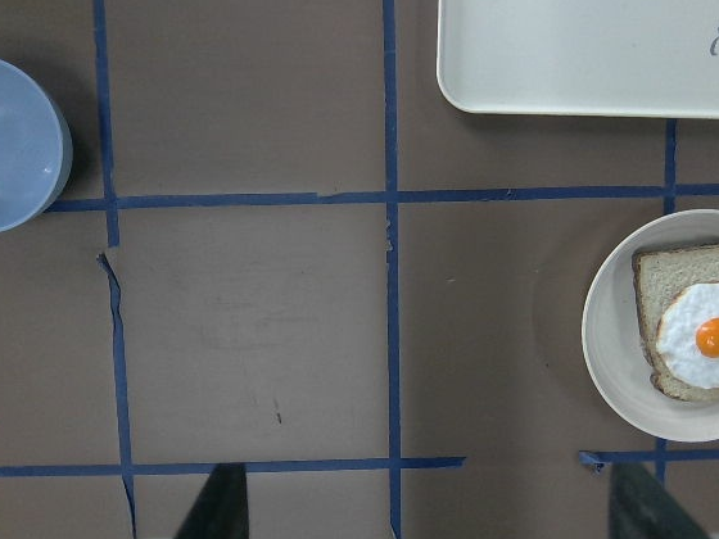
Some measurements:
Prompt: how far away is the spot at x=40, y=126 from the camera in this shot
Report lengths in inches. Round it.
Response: roughly 20 in

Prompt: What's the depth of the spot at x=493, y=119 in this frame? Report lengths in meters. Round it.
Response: roughly 0.50 m

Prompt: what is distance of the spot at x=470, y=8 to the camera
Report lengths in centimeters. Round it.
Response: roughly 49 cm

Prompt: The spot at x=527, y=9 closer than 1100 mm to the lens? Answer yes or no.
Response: yes

